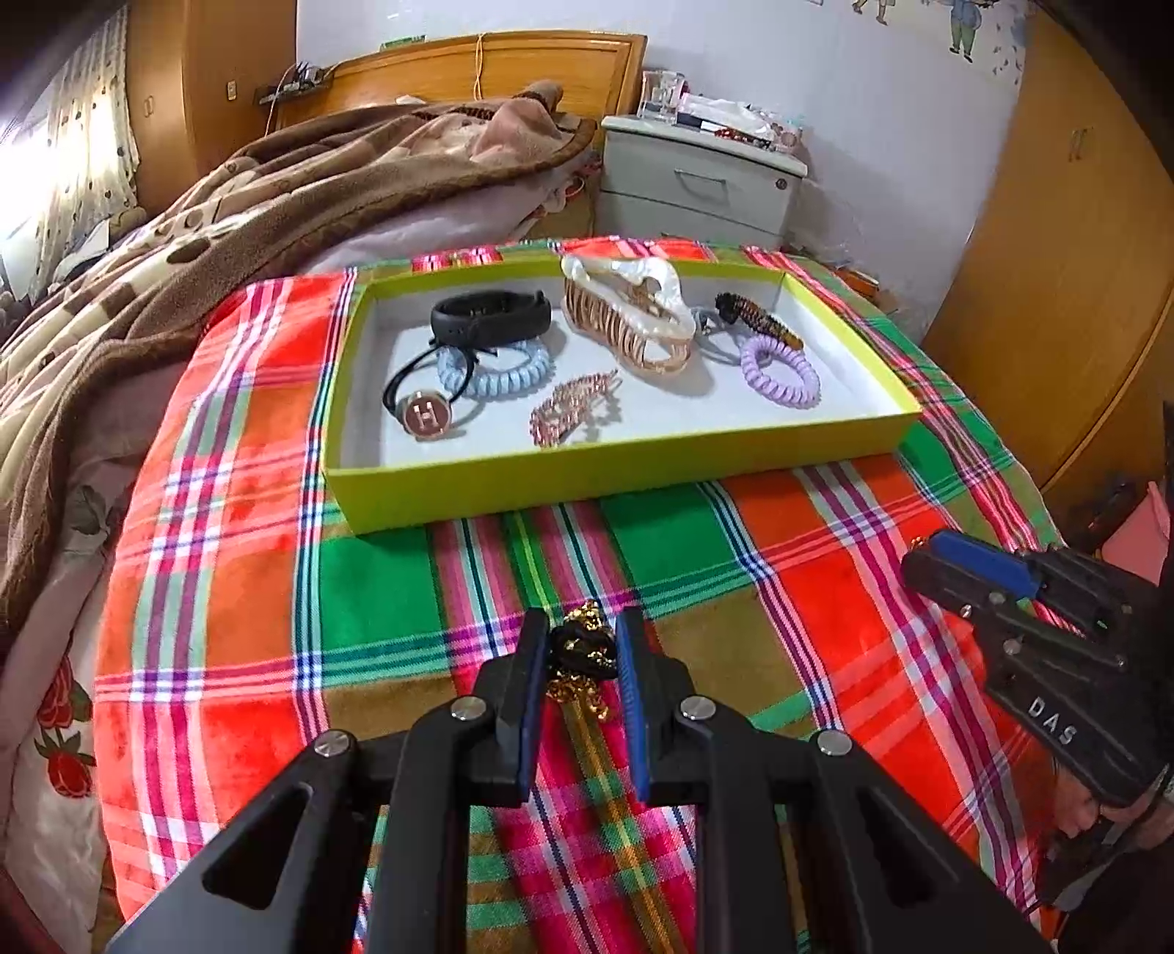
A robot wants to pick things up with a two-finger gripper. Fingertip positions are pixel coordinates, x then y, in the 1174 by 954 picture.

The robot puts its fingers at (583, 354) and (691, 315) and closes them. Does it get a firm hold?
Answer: Yes

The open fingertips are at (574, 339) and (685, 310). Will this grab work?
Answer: Yes

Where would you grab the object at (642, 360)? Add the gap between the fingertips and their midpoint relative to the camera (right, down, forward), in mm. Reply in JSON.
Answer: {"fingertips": [[555, 283], [699, 335]], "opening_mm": 89, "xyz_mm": [24, -109, 230]}

